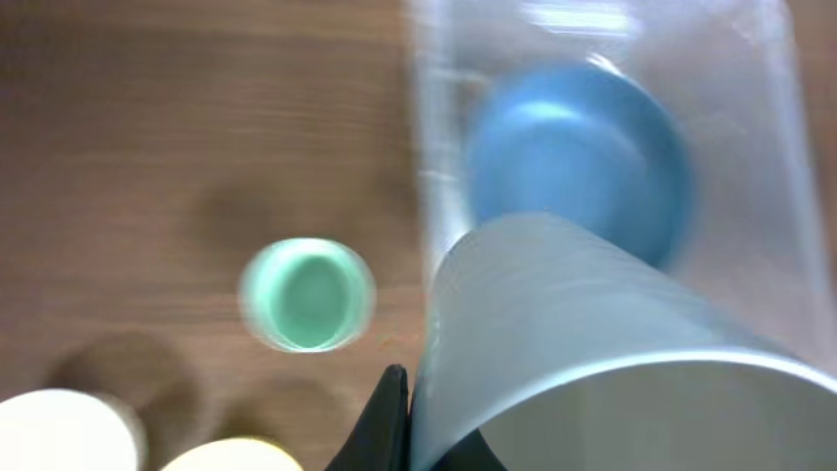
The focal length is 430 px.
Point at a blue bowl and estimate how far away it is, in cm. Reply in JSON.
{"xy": [576, 164], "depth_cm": 39.5}
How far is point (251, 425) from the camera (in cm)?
35.3
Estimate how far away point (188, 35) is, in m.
0.39
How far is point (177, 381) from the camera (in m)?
0.35
